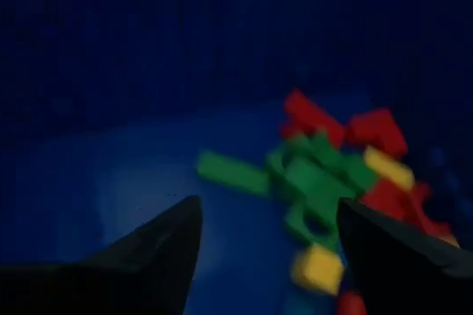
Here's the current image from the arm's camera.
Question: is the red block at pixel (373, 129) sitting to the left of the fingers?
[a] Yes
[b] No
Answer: [b]

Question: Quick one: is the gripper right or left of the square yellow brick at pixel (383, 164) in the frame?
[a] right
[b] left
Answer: [b]

